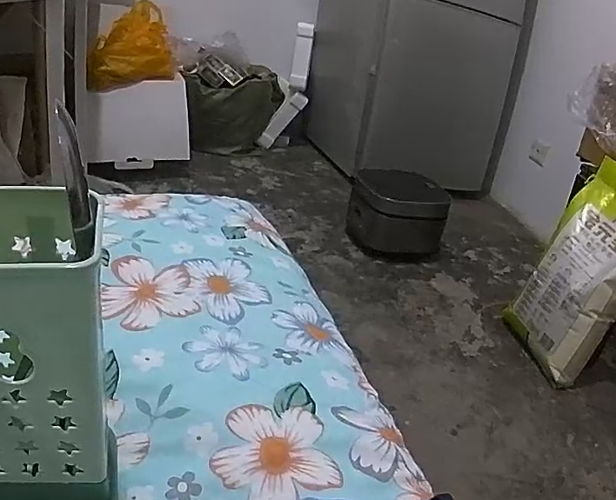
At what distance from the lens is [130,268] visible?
36.3 cm

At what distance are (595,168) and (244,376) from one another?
1.360 m

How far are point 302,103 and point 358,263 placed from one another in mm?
915

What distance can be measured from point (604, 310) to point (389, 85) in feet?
3.467

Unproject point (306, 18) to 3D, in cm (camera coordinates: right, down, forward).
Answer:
(3.6, -100.2, 216.9)

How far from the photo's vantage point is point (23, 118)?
138.6 cm

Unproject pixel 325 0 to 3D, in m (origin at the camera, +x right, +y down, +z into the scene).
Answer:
(0.117, -1.036, 2.054)

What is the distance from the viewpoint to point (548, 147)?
6.296ft

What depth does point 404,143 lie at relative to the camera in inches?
76.80

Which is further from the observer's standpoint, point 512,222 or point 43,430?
point 512,222

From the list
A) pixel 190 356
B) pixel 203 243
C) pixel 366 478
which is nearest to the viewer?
pixel 366 478

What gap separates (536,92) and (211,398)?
2064mm

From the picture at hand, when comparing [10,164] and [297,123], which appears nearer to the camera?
[10,164]

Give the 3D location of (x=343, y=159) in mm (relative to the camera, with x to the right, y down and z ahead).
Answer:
(142, -350, 2053)

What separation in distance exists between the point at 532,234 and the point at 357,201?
88.7 cm

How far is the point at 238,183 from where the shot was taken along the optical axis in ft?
6.061

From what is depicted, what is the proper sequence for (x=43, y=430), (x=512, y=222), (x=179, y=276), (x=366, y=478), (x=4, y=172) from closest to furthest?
(x=43, y=430)
(x=366, y=478)
(x=179, y=276)
(x=4, y=172)
(x=512, y=222)

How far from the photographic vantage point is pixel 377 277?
146.8 centimetres

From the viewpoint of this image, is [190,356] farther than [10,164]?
No

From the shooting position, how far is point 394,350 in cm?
120.7

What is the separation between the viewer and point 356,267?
4.915 feet

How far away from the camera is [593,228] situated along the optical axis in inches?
46.53

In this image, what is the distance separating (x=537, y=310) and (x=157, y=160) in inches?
53.73
